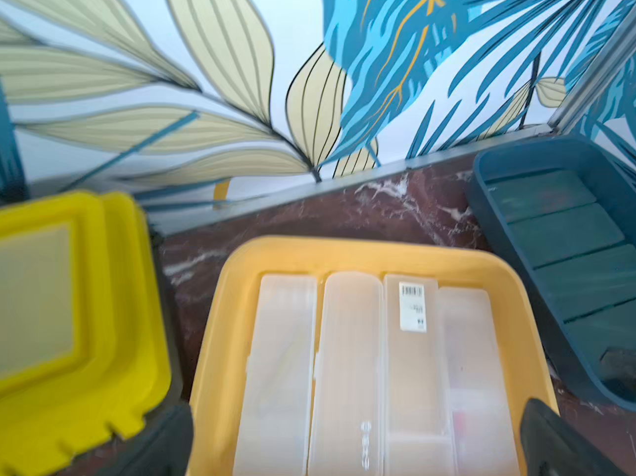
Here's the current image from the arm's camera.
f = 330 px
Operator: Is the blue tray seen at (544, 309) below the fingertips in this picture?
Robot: no
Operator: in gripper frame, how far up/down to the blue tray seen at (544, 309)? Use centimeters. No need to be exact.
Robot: down by 17 cm
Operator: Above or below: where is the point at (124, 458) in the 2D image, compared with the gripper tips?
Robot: below
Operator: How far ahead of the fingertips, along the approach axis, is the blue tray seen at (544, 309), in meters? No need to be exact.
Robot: 0.25 m
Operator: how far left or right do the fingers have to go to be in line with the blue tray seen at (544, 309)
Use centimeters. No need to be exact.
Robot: right by 22 cm
